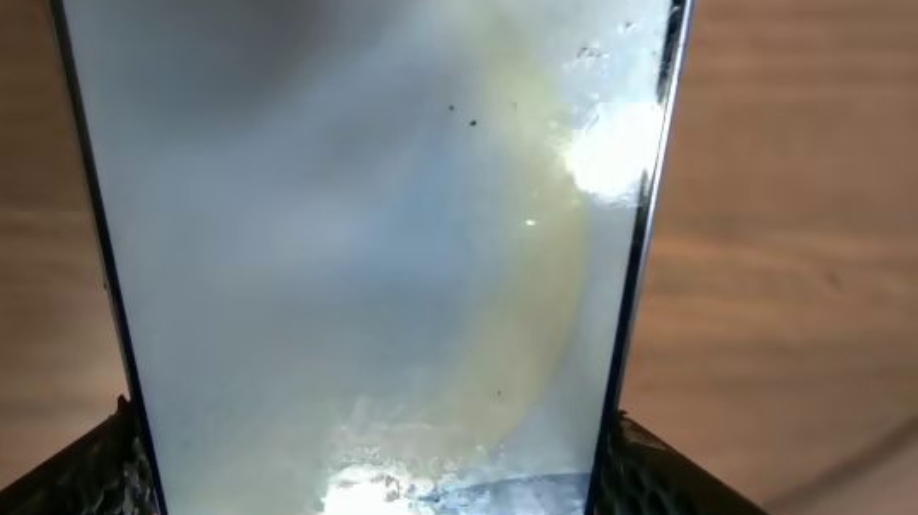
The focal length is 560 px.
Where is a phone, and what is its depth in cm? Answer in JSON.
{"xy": [371, 106], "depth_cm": 7.1}
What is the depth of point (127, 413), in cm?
8.7
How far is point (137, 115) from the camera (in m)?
0.07
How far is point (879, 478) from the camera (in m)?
0.36
